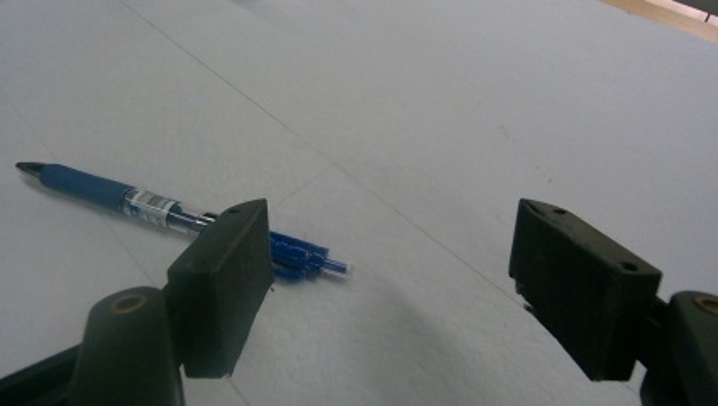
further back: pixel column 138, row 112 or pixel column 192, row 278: pixel column 138, row 112
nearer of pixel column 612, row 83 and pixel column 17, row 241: pixel column 17, row 241
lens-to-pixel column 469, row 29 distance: 10.6 inches
